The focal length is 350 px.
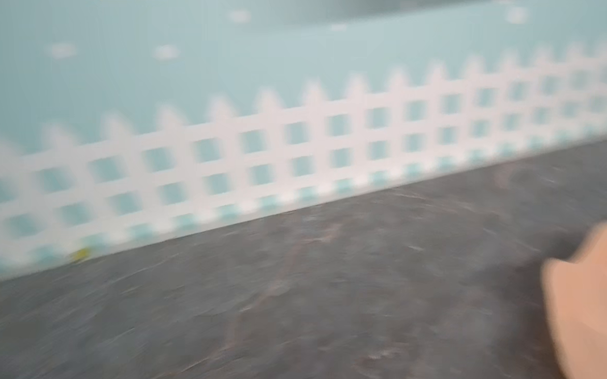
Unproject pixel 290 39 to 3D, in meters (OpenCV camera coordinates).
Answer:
(-0.011, -0.167, 0.434)

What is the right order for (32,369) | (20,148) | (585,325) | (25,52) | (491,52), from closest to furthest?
1. (585,325)
2. (32,369)
3. (25,52)
4. (20,148)
5. (491,52)

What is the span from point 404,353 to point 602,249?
0.22 meters

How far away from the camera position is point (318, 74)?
46.2cm

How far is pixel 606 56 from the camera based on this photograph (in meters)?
0.52

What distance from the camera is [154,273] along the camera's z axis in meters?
0.45

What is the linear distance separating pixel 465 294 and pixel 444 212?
0.13 metres

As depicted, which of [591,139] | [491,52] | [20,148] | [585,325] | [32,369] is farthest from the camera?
[591,139]

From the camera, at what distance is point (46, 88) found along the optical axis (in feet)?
1.38

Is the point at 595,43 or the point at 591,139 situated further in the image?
the point at 591,139

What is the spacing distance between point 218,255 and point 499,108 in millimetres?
482

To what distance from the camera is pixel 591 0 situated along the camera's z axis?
1.543 ft

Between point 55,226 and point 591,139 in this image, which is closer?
point 55,226

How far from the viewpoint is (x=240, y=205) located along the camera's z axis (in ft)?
1.77

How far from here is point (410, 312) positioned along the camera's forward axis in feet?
1.14

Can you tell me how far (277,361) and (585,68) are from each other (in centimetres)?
63.6

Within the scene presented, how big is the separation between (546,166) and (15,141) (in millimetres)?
701

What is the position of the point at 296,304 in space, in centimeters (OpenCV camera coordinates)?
(-0.5, 11.9, 38.1)

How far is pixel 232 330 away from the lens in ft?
1.21

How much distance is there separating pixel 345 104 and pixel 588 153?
1.357 ft

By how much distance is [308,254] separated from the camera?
0.43 meters

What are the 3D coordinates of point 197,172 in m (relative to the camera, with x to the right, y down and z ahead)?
(-0.138, -0.020, 0.501)

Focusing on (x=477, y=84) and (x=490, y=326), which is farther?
(x=477, y=84)
